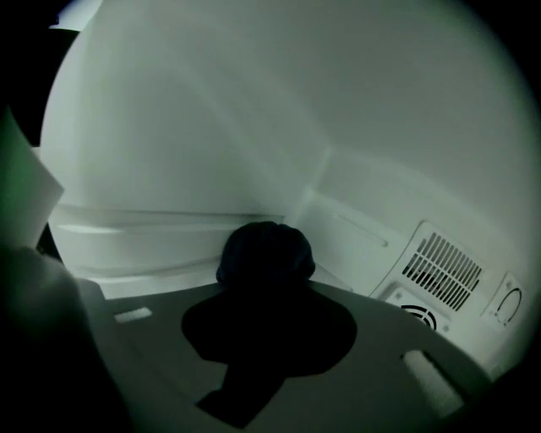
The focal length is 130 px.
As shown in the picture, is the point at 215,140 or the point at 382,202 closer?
the point at 215,140

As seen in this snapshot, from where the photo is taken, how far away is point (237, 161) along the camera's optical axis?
76mm

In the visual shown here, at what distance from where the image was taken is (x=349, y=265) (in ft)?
0.358

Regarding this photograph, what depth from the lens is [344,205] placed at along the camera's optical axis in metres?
0.116

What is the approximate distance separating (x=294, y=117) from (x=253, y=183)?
63 mm

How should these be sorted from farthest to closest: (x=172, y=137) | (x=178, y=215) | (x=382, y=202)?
(x=382, y=202)
(x=178, y=215)
(x=172, y=137)

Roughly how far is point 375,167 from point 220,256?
6.49 inches

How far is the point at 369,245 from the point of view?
0.099m

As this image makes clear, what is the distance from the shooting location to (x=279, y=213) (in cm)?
13.1

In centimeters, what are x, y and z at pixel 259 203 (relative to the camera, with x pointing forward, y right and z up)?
(10.7, -1.1, 0.9)

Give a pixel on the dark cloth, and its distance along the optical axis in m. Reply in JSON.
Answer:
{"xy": [264, 251], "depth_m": 0.100}

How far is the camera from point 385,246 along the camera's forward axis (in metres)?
0.090

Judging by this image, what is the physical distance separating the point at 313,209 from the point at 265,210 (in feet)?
0.179

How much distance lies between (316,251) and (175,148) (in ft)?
0.477

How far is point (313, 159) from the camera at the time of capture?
4.90 inches

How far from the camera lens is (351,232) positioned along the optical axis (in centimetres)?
11.1

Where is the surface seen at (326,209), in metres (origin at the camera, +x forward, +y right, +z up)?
(0.127, 0.057, 0.005)

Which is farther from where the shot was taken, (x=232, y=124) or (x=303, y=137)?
(x=303, y=137)
